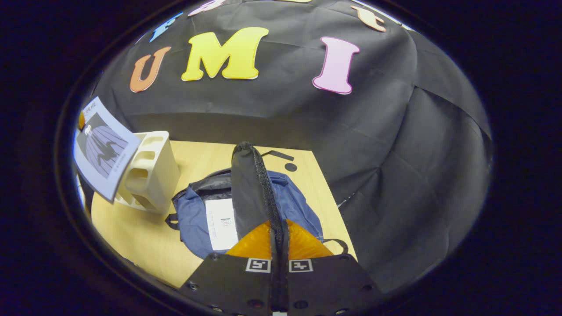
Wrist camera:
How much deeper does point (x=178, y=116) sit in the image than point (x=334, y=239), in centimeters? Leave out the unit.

14.1

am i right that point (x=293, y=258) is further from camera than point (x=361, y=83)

No

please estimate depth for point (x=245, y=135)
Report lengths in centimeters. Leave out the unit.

65.7

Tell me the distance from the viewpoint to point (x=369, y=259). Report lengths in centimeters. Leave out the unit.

66.2

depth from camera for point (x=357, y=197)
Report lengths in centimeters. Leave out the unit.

87.7

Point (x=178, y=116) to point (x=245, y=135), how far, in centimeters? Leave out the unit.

36.8

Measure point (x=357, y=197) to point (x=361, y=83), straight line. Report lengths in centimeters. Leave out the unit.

79.3

